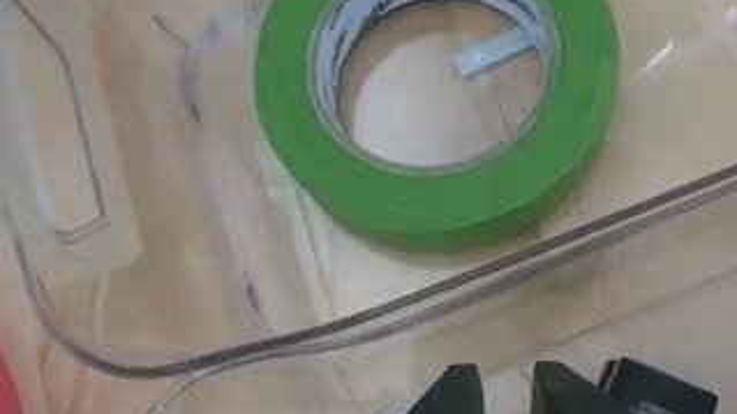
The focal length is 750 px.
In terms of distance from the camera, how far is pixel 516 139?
239 mm

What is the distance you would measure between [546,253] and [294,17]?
0.392 ft

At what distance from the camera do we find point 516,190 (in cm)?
23.5

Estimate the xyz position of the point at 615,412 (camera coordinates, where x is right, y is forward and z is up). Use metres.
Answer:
(0.029, 0.084, -0.024)

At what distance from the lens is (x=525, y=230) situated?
0.830 feet

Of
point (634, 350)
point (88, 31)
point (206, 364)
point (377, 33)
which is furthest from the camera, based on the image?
point (88, 31)

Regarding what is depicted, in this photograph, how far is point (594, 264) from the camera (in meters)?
0.247

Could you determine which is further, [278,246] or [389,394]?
[278,246]

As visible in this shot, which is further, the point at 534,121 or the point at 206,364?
the point at 206,364

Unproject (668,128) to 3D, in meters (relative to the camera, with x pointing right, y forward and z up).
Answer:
(0.105, 0.256, 0.027)

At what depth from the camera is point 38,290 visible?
290 millimetres

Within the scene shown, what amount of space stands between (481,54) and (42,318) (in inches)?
7.45

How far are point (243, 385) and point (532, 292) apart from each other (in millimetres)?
105

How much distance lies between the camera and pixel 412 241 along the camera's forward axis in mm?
249

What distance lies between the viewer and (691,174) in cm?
24.9

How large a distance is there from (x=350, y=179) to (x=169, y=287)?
0.272 ft

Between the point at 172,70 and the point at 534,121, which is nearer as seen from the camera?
the point at 534,121

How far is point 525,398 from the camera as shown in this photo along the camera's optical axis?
0.783ft

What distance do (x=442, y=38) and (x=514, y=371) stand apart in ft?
0.415

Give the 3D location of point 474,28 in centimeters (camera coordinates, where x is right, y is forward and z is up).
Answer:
(4.1, 28.4, 6.6)

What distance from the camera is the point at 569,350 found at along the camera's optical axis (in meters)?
0.240

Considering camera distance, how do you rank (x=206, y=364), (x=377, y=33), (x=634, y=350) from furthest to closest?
(x=377, y=33) > (x=206, y=364) > (x=634, y=350)

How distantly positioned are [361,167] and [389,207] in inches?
0.63
